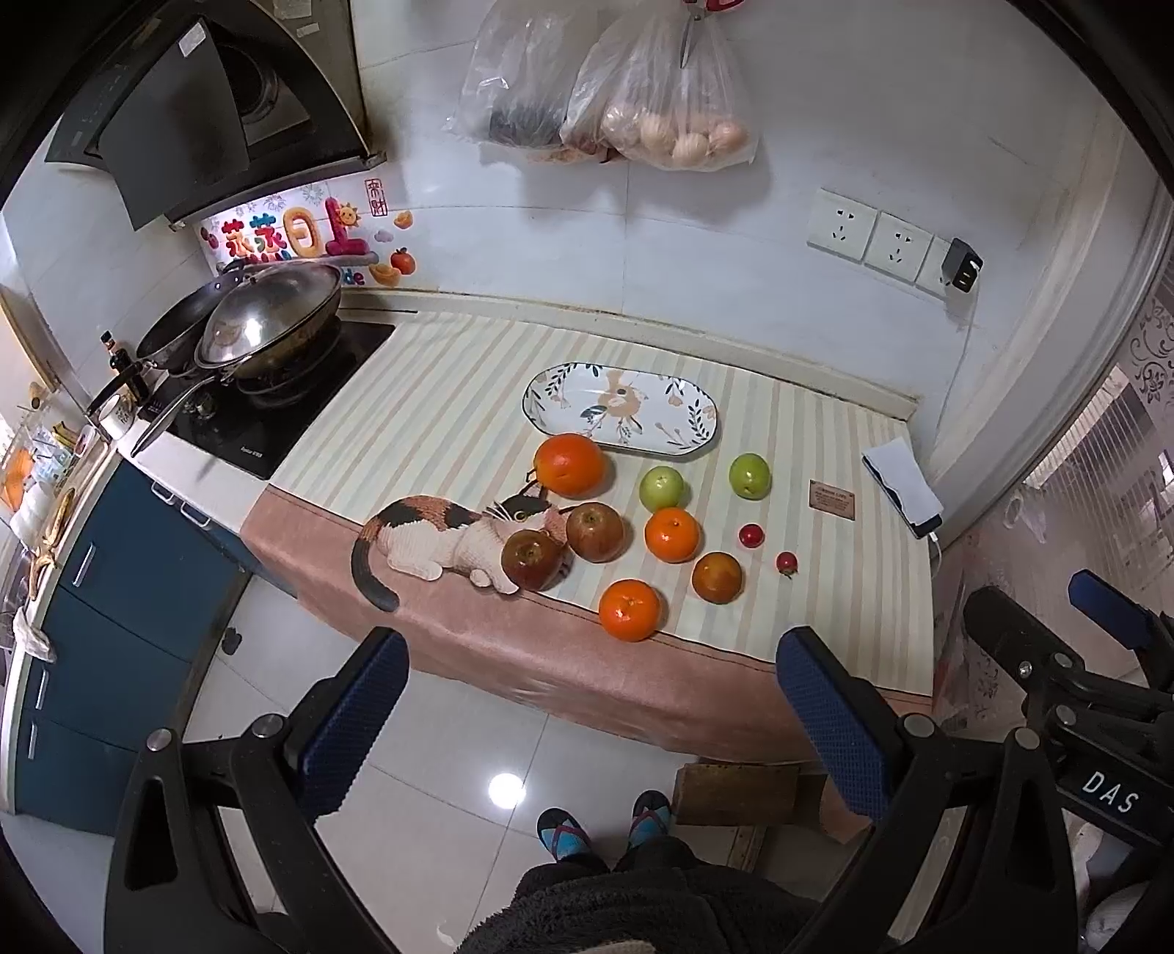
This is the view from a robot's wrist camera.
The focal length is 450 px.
Would light from a torch held at the printed calico cat have to travel right or left across the picture to reach the small card located at [837, 501]?
A) right B) left
A) right

Were the wrist camera rolled upside down about its lens axis, would the printed calico cat show up to the right or left of the small card located at [837, 501]?
A) right B) left
A) right

